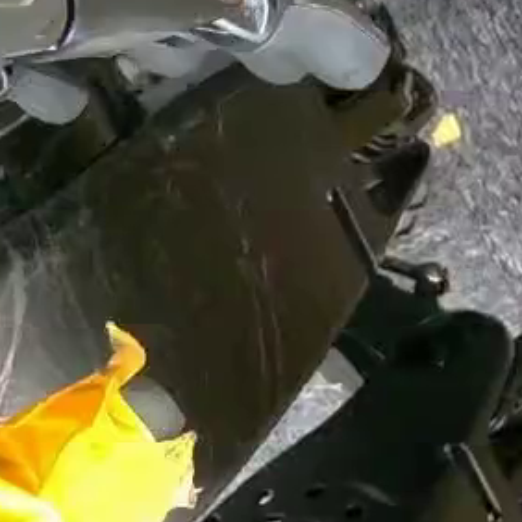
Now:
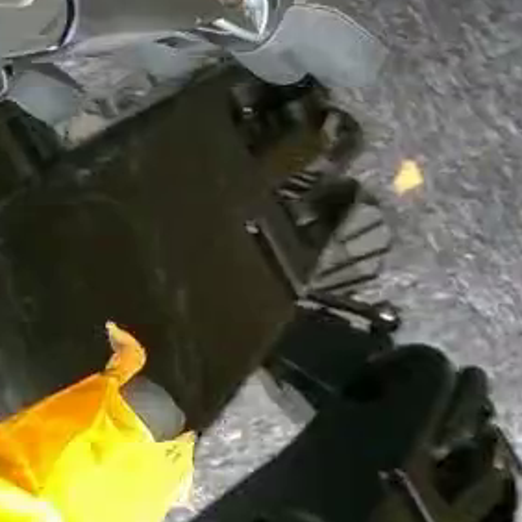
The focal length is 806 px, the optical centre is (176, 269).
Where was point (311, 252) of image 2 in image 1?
[384, 219]
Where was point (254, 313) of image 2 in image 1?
[334, 282]
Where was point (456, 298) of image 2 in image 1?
[488, 256]
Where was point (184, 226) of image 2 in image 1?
[266, 194]
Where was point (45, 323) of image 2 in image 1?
[133, 299]
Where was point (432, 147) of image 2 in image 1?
[474, 100]
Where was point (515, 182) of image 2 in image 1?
out of view
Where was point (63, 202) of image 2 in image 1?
[150, 170]
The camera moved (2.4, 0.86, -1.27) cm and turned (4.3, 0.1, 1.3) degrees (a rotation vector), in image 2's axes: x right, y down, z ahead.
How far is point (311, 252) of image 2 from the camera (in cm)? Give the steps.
Match in image 1: (384, 219)
Lens distortion: small
With the camera's turn undone = (384, 219) rotated by (-4.3, -0.1, -1.3) degrees = (382, 275)
Parallax in x = 382 − 311 = 71 px
Pixels from centre = 382 − 176 = 206 px
Depth = (focal length × move right − pixels from centre × move ahead) ÷ parallax = (806 × 2.4 − 206 × (-1.27)) ÷ 71 = (1934.4 − (-261.62)) ÷ 71 = 2196.02 ÷ 71 = 30.9 cm
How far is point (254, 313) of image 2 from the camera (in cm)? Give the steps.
Match in image 1: (334, 282)
Lens distortion: small
With the camera's turn undone = (334, 282) rotated by (-4.3, -0.1, -1.3) degrees = (334, 339)
Parallax in x = 334 − 254 = 80 px
Pixels from centre = 334 − 176 = 158 px
Depth = (focal length × move right − pixels from centre × move ahead) ÷ parallax = (806 × 2.4 − 158 × (-1.27)) ÷ 80 = (1934.4 − (-200.66)) ÷ 80 = 2135.06 ÷ 80 = 26.7 cm
